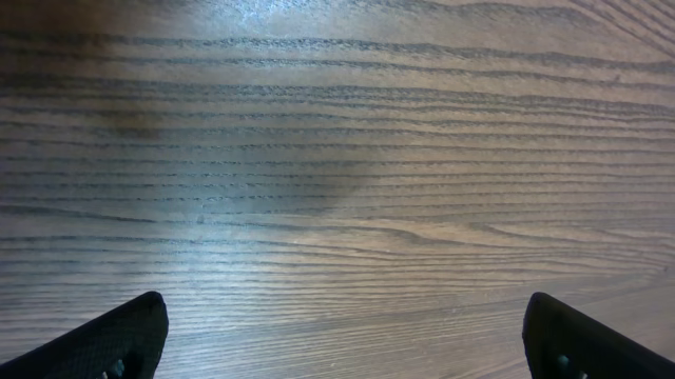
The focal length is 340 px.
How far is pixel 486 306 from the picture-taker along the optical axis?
10.61 inches

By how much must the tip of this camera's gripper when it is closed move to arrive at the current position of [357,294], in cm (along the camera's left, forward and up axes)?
(-1.2, 10.8, -2.8)

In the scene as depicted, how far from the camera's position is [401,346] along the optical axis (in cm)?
25.4

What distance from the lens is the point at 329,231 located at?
0.559 feet

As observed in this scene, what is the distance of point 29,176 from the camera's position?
0.365 ft

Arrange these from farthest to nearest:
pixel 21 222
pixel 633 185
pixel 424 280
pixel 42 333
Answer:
pixel 633 185, pixel 424 280, pixel 42 333, pixel 21 222

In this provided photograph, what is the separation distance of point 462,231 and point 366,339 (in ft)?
0.321

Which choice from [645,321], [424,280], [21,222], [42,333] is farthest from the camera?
[645,321]

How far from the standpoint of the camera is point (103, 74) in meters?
0.105

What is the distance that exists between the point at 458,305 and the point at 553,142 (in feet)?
0.431

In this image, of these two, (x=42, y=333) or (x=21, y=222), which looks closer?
(x=21, y=222)

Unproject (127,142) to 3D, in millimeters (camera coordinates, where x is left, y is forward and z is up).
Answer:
(73, 117, 17)

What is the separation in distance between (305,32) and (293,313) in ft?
0.475

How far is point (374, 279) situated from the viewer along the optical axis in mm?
202

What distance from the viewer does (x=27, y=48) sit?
3.76 inches

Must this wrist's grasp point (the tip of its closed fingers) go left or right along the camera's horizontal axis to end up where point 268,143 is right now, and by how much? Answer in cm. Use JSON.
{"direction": "left", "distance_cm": 2.7}

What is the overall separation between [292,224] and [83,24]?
0.103 m

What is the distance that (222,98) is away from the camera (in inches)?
4.76

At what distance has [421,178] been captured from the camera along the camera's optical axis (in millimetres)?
175

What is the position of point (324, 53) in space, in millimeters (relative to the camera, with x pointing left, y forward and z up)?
(5, 126, 51)

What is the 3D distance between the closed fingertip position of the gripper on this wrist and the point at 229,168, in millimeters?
72

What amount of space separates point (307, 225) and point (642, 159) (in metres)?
0.249

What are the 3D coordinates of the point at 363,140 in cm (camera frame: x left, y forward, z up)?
(-1.1, 15.1, 2.2)

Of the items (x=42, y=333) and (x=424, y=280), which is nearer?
(x=42, y=333)

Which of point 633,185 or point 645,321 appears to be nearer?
point 633,185

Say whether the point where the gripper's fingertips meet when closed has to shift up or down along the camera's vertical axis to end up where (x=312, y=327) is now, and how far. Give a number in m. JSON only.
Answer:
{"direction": "down", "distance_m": 0.049}
